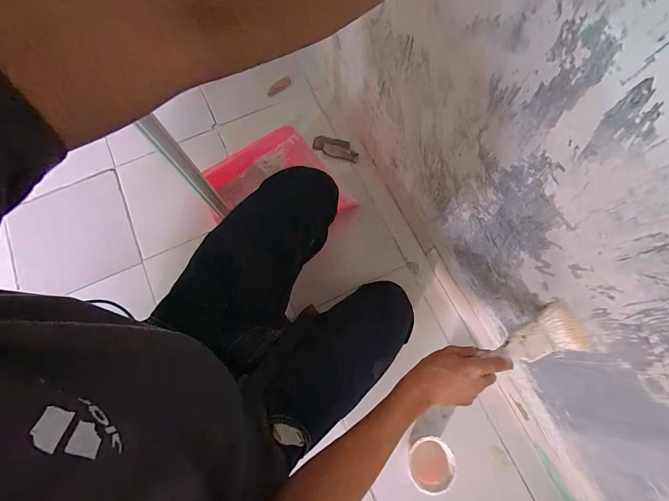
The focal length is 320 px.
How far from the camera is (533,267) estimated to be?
42.8 cm

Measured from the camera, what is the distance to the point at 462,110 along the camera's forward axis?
42.4 cm

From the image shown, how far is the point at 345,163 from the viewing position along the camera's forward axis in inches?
35.66

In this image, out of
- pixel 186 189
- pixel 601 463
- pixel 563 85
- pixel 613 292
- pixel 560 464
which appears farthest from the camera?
pixel 186 189

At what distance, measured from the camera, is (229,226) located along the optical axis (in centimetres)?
57.1

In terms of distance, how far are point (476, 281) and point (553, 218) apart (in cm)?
27.2

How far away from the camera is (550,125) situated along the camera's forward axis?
31.5 centimetres

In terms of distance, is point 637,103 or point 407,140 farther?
point 407,140

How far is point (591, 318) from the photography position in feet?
1.217

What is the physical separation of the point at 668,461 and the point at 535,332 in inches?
7.23

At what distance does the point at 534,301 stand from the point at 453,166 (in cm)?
23.9

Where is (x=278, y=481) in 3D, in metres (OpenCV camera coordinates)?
(-0.067, 0.279, 0.385)

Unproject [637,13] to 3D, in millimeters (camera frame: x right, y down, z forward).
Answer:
(212, -166, 215)

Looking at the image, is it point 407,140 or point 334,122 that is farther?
point 334,122

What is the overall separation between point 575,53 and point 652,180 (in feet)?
0.406

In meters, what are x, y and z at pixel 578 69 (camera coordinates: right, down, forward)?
(0.212, -0.157, 0.267)

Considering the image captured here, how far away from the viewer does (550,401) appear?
53.3cm

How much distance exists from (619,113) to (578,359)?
320 millimetres

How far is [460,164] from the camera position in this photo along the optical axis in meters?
0.487

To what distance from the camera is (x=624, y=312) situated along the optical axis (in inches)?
12.71

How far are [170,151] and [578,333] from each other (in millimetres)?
655

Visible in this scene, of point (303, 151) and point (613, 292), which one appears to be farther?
point (303, 151)

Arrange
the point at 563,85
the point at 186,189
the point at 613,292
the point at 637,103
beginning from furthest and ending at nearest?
the point at 186,189
the point at 613,292
the point at 563,85
the point at 637,103
